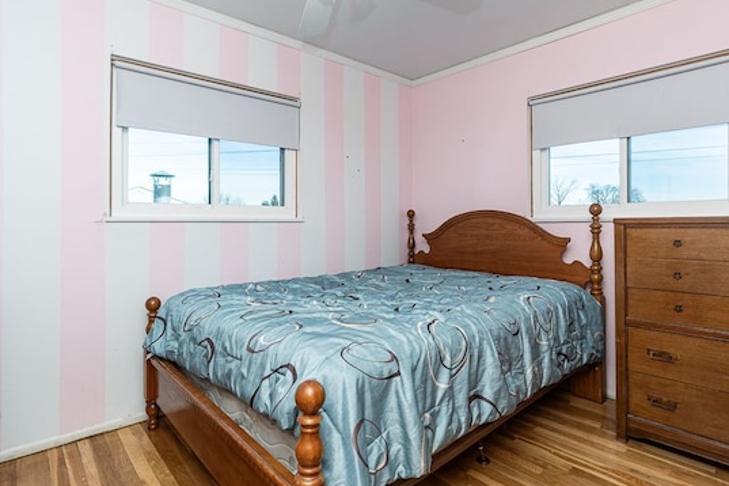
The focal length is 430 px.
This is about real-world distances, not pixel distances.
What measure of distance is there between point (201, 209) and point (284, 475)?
1.99 metres

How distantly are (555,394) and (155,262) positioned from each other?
264 centimetres

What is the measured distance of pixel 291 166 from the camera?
125 inches

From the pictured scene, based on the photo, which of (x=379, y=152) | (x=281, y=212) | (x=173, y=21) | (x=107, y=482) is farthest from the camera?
(x=379, y=152)

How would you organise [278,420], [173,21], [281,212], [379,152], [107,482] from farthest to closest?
[379,152] → [281,212] → [173,21] → [107,482] → [278,420]

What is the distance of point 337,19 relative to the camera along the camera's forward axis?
279 centimetres

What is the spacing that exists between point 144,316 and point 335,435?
1775mm

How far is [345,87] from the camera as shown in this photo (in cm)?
345

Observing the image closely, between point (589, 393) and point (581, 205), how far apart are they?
1236 millimetres

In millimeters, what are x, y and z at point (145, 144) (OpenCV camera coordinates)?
(-1306, -588, 2607)

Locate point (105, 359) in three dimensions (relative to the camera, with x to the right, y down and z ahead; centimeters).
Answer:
(-141, 63, 235)

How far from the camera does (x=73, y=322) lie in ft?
7.38

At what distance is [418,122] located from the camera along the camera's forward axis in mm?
3934

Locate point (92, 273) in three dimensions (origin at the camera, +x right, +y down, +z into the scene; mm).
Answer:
(-1438, 163, 2308)

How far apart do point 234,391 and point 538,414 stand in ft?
6.02

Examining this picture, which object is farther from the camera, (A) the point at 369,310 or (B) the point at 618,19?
(B) the point at 618,19

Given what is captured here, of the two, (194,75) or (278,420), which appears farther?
(194,75)

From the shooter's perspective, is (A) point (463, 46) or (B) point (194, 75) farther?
(A) point (463, 46)

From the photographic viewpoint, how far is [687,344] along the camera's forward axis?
195cm

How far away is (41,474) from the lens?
1934 mm

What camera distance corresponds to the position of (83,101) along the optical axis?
2284mm

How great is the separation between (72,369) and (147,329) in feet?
1.31

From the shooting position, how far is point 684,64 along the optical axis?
2.43 meters
